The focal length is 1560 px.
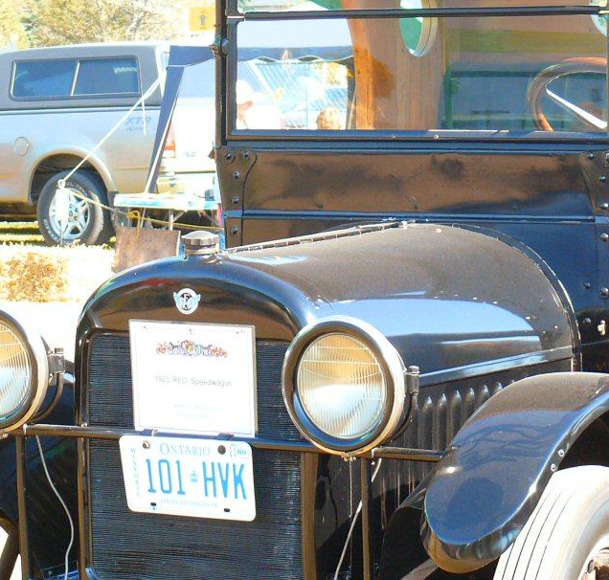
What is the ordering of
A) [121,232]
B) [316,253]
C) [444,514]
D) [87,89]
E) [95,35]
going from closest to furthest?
[444,514] → [316,253] → [121,232] → [87,89] → [95,35]

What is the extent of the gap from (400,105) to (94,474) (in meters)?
1.18

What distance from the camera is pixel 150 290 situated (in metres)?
2.93

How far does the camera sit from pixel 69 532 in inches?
131

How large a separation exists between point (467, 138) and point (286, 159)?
47 centimetres

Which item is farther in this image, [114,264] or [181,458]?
[114,264]

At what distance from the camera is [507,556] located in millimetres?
2644

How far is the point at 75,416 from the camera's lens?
3184 millimetres

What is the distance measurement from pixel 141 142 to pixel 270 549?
12.7 meters

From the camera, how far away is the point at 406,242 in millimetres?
3289

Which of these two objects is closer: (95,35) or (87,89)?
(87,89)

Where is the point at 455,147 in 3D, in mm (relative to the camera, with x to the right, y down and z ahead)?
(343, -324, 3542)

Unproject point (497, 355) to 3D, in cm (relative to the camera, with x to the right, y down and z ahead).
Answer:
(38, 13, 309)

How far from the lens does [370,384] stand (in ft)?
8.78

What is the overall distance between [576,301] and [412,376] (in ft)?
2.50

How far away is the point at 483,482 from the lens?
2613mm

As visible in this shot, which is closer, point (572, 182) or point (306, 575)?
point (306, 575)

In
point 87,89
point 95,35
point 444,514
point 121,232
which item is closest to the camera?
point 444,514

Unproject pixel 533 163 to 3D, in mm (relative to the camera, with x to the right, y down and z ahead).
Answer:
(506, -280, 3423)

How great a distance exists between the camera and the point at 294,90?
12.4 ft

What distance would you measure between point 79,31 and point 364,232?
128 ft

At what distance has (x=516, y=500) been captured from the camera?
2572 mm

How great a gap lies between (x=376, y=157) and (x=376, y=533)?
107 cm
